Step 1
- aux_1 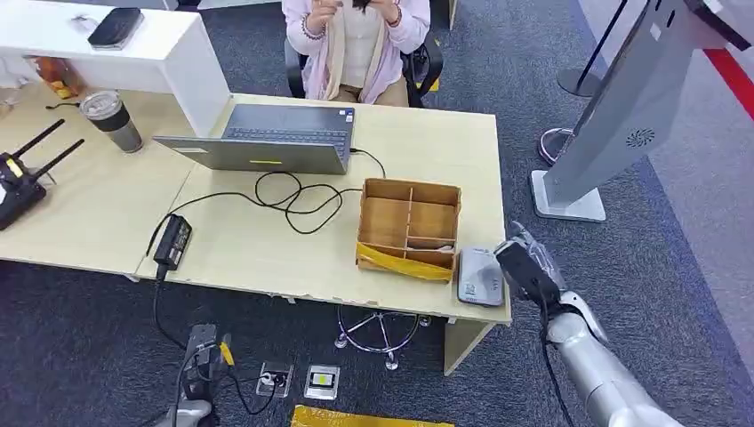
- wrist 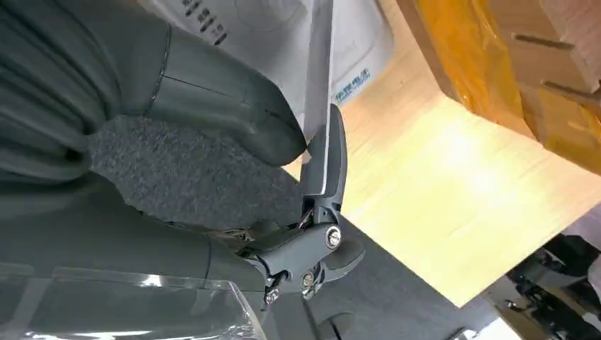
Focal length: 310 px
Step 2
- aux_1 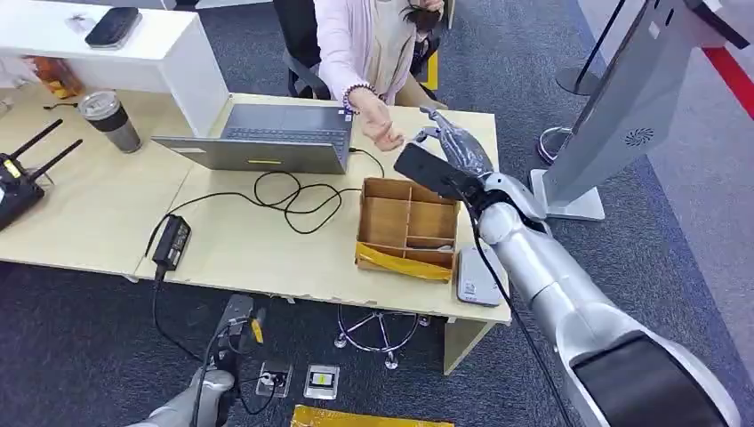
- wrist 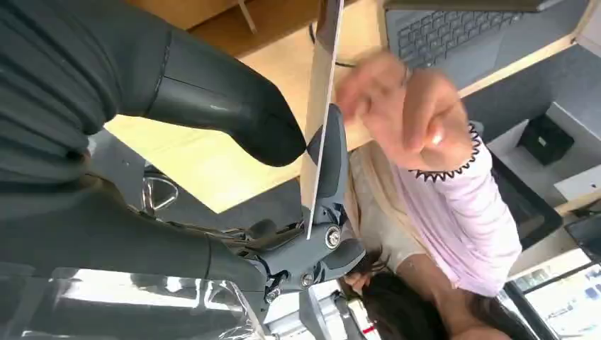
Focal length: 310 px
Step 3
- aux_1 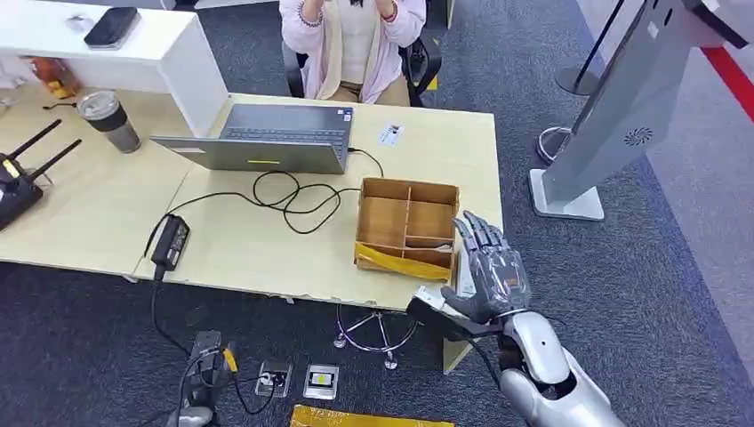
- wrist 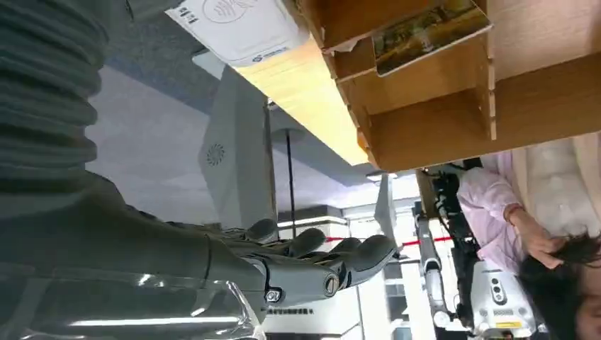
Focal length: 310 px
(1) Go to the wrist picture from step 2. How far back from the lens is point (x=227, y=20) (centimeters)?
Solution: 25.6 cm
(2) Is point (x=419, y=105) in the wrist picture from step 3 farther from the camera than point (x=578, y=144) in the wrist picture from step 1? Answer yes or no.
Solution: yes
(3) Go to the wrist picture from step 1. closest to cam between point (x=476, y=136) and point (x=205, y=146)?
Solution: point (x=476, y=136)
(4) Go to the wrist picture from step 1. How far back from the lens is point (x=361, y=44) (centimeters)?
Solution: 16.1 cm
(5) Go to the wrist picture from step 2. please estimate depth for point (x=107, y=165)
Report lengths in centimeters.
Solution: 117.9 cm
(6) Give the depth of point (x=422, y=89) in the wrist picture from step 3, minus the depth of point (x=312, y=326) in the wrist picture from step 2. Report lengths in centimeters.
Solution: -308.1 cm
